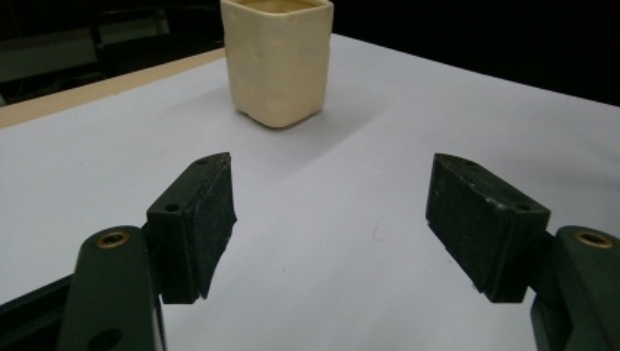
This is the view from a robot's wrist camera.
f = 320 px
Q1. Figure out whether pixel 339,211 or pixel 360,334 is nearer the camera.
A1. pixel 360,334

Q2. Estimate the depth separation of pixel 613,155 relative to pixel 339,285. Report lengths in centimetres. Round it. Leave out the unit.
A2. 13

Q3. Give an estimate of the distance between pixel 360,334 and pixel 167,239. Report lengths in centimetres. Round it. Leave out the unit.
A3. 13

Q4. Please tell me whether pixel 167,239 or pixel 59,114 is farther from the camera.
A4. pixel 59,114

